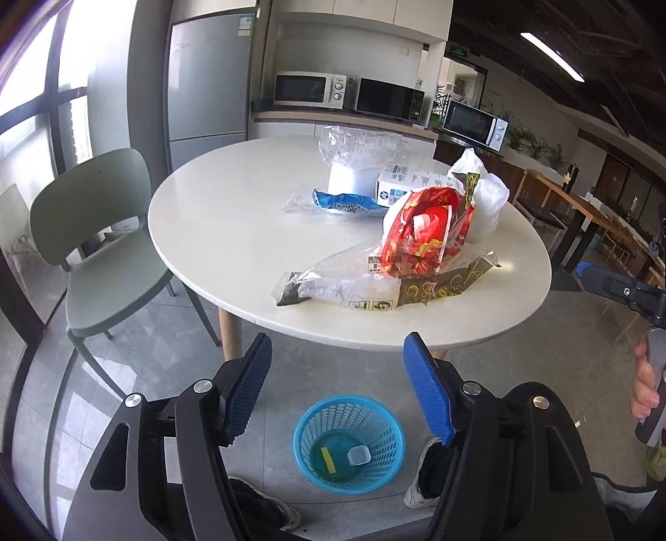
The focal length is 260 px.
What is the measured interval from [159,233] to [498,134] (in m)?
1.787

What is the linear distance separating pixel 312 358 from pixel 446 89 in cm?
210.2

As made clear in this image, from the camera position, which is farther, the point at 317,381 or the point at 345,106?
the point at 345,106

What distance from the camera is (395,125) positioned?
1.308 meters

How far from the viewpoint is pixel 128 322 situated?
0.853m

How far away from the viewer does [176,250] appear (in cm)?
21.2

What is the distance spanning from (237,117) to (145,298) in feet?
3.467

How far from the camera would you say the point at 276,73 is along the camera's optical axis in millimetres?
1138

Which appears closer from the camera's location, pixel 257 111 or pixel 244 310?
pixel 244 310

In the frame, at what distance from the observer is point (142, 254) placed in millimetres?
606

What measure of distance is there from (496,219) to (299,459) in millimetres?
553

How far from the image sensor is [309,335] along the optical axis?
170 mm

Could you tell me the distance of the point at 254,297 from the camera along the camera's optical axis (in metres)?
0.184

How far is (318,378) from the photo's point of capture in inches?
32.65

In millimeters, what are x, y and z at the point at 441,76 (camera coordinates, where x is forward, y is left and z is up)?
(1437, -827, 1553)

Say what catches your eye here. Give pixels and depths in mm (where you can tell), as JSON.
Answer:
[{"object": "fridge", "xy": [207, 91], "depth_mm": 954}, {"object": "white box", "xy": [411, 187]}, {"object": "green chair", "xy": [93, 201]}, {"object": "blue basket", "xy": [349, 443], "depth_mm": 642}, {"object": "round white table", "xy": [233, 232], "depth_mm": 245}, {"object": "red snack bag", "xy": [424, 232], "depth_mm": 204}]

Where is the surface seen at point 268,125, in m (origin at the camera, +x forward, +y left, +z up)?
(1.272, 0.389, 0.866)

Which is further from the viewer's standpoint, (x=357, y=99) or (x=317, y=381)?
(x=357, y=99)
